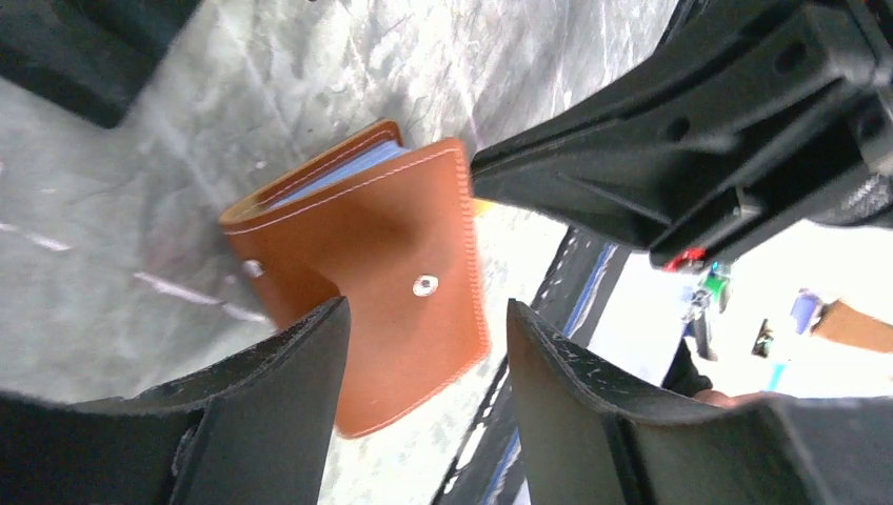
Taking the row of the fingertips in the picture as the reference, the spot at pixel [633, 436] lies below it.
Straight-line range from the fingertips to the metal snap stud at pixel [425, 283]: 0.024 meters.
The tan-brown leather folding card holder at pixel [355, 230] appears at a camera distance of 0.147 meters.
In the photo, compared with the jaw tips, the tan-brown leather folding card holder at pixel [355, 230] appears higher.
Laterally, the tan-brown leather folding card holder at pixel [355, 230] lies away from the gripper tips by 0.023 meters left.
